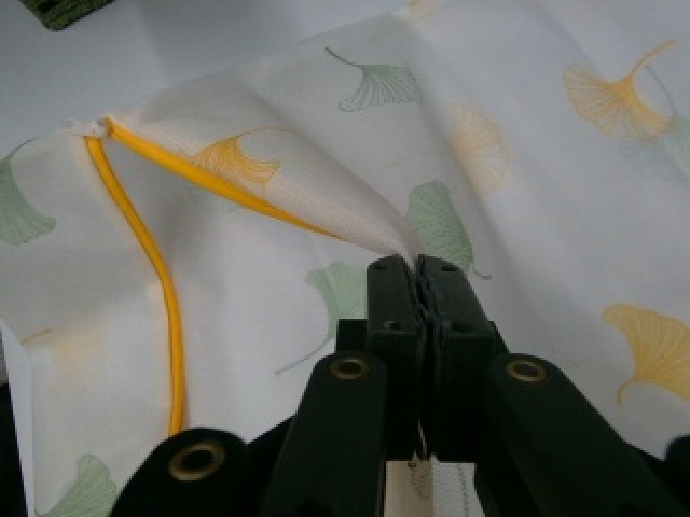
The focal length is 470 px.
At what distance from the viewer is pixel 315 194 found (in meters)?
0.168

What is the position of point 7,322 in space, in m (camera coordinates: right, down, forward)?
(-0.158, 0.030, 0.225)

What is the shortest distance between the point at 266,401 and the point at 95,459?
8.2cm

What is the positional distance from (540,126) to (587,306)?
3.63 inches

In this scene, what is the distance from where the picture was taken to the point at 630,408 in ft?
0.576

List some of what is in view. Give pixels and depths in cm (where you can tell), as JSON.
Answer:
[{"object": "white bag", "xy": [361, 194]}, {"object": "orange zip", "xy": [162, 281], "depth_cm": 23.3}]

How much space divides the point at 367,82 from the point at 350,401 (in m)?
0.224

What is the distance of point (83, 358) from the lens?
9.10 inches

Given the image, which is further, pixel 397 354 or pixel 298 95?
pixel 298 95

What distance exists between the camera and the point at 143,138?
0.189m

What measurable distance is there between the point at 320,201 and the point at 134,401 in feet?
0.437

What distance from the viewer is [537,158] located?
0.220 meters

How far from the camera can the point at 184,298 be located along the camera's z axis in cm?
23.3

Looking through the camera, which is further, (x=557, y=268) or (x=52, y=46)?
(x=52, y=46)

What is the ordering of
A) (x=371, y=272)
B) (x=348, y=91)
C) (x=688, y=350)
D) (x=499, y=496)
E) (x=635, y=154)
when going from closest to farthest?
(x=499, y=496) → (x=371, y=272) → (x=688, y=350) → (x=635, y=154) → (x=348, y=91)

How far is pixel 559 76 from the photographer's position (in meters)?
0.233

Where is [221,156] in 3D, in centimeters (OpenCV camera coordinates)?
(-4.7, -3.9, 18.0)

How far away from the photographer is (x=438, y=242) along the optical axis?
0.699ft
